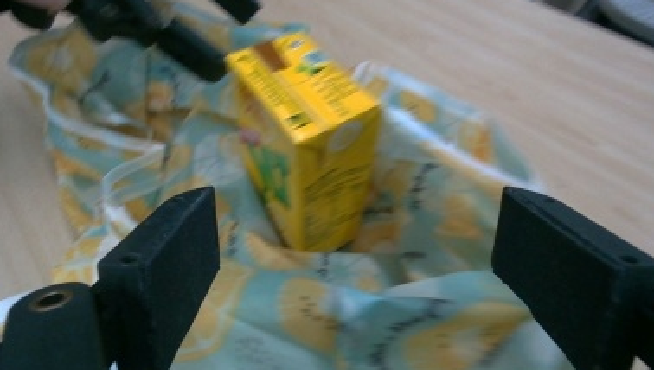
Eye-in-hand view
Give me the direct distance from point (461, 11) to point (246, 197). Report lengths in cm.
35.1

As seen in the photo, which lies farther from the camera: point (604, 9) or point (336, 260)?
point (604, 9)

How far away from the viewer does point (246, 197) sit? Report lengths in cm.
21.4

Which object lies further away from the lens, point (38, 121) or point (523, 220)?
point (38, 121)

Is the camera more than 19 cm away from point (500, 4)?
yes

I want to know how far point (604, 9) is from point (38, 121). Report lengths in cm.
197.8

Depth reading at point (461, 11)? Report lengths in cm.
42.2

